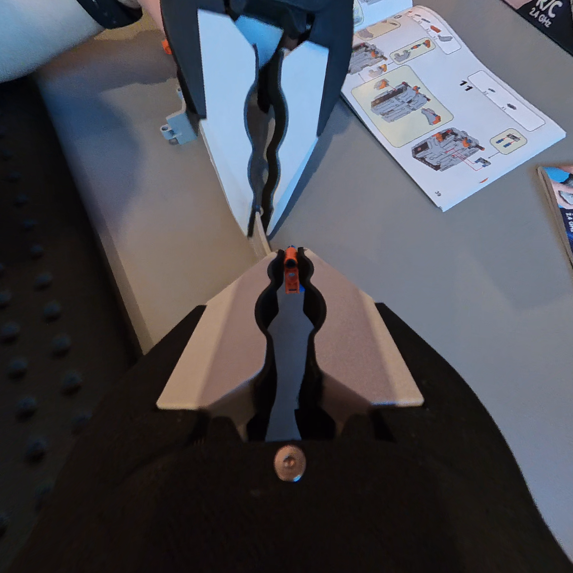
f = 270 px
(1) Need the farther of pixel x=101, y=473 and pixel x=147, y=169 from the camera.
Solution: pixel x=147, y=169
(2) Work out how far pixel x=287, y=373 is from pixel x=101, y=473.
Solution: 11.4 centimeters
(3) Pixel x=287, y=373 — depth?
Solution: 16.2 centimeters
